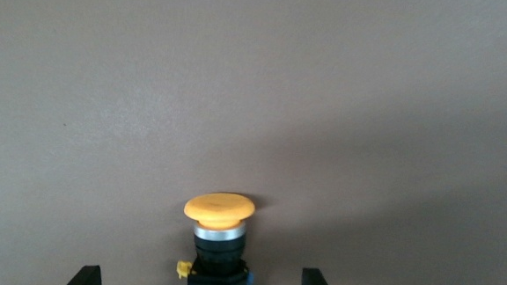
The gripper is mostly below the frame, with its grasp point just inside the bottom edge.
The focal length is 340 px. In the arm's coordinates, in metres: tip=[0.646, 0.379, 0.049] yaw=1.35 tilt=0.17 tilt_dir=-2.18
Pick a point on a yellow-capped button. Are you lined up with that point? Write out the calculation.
Yellow-capped button: pixel (218, 211)
Where the gripper would land: (214, 257)
Error right in the image ≈ 0.003 m
Error up in the image ≈ 0.026 m
Image right, in the arm's axes = (cos(yaw), sin(yaw)) = (cos(1.35), sin(1.35)) = (0.219, 0.976)
Image up, in the arm's axes = (-sin(yaw), cos(yaw)) = (-0.976, 0.219)
Move = error right × image right + error up × image up = 0.003 × (0.219, 0.976) + 0.026 × (-0.976, 0.219) = (-0.025, 0.009) m
Target = tip + move = (0.646, 0.379) + (-0.025, 0.009) = (0.621, 0.388) m
Length of the move = √((-0.025)² + 0.009²) = 0.027 m
Lined up (within 0.02 m)? 0.027 ≥ 0.02, so no
